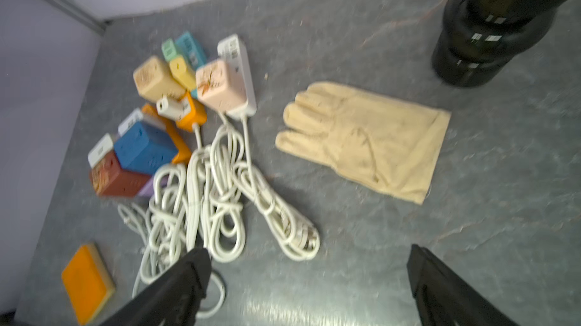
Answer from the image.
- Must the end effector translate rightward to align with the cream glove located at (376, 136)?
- Yes
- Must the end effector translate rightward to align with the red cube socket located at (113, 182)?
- No
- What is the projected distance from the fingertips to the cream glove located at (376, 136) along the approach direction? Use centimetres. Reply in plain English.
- Depth-wise, along the approach, the cream glove located at (376, 136) lies in front of the fingers by 23.4cm.
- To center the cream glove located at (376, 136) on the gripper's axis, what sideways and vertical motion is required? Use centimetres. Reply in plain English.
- In the tool frame, pointing the fingers straight at the cream glove located at (376, 136) calls for a shift of 10.6cm right and 5.2cm down.
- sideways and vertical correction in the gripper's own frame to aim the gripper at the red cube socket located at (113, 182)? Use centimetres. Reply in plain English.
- In the gripper frame, pointing the fingers straight at the red cube socket located at (113, 182) calls for a shift of 31.0cm left and 11.8cm down.
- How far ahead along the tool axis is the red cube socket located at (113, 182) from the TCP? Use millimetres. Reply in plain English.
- The gripper's remaining advance to be level with the red cube socket located at (113, 182) is 213mm.
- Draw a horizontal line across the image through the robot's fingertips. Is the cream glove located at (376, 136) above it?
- Yes.
